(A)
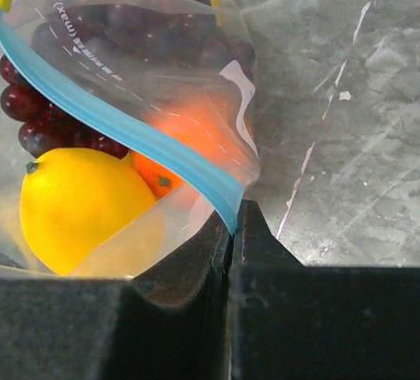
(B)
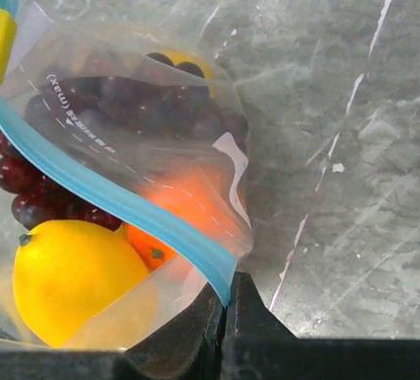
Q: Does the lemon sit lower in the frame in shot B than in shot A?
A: yes
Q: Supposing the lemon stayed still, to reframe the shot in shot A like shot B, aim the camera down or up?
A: up
